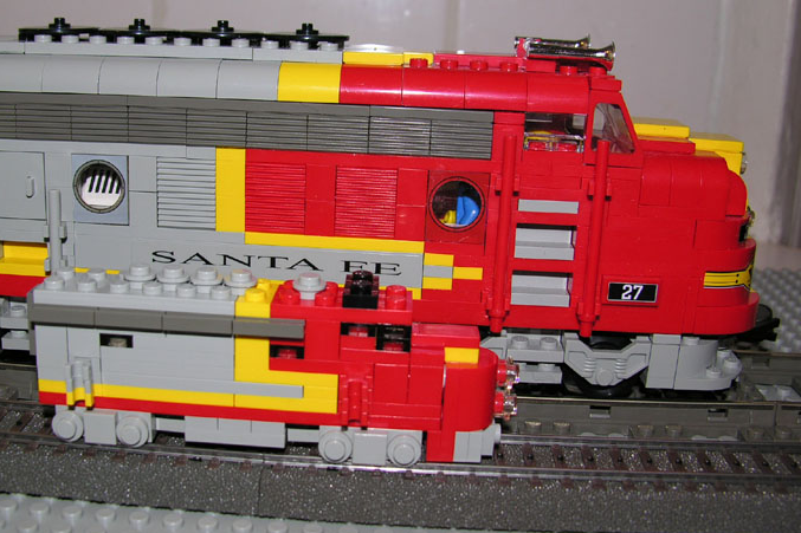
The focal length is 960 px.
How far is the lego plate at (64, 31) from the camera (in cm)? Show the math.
Opposite edges: (18, 31), (101, 31)
Actual size ≈ 2.4 cm
Apparent size = 101 − 18 = 83 px
Depth = focal length × actual size / apparent size = 960 × 2.4 / 83 = 27.8 cm
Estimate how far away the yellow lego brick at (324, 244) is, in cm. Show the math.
Opposite edges: (244, 238), (424, 247)
Actual size ≈ 4.9 cm
Apparent size = √((424 − 244)² + (247 − 238)²) = 180 px
Depth = focal length × actual size / apparent size = 960 × 4.9 / 180 = 26.1 cm
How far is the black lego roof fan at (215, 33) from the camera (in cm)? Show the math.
Opposite edges: (179, 32), (265, 36)
Actual size ≈ 2.4 cm
Apparent size = √((265 − 179)² + (36 − 32)²) = 86 px
Depth = focal length × actual size / apparent size = 960 × 2.4 / 86 = 26.8 cm
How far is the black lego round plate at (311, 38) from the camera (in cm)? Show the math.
Opposite edges: (264, 35), (348, 39)
Actual size ≈ 2.4 cm
Apparent size = √((348 − 264)² + (39 − 35)²) = 84 px
Depth = focal length × actual size / apparent size = 960 × 2.4 / 84 = 27.4 cm
